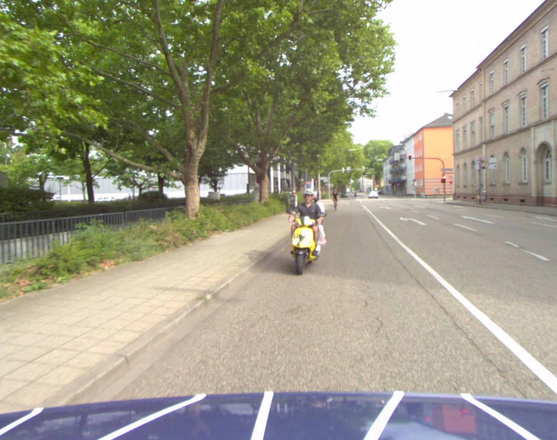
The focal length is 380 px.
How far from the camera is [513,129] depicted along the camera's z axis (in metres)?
31.8

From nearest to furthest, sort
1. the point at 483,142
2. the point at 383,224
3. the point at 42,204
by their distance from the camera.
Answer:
the point at 42,204 → the point at 383,224 → the point at 483,142

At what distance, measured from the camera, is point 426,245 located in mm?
11741

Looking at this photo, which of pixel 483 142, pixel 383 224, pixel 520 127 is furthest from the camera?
pixel 483 142

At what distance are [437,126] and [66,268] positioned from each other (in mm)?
68808

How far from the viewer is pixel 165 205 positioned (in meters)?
25.3

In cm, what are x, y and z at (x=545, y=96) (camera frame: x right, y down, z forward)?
(1856, -862, 2693)

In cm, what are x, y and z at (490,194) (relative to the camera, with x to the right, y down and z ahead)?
(2018, -253, 3717)

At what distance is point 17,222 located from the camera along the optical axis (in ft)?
44.9

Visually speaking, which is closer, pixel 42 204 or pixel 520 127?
pixel 42 204

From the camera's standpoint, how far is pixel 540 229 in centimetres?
1449

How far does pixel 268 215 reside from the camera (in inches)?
856

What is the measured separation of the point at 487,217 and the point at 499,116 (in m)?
18.9

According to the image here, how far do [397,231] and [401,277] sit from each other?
27.9ft

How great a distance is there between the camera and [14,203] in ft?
44.9

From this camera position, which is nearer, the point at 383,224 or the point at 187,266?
the point at 187,266

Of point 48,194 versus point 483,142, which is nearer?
point 48,194

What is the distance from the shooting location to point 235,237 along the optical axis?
13.9 m

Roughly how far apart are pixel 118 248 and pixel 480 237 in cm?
1114

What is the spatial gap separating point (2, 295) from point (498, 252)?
34.8 feet

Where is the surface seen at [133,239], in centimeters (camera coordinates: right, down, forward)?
(-360, 47, 940)

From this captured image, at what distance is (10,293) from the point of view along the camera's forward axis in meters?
6.02

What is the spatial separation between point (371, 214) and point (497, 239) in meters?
13.4
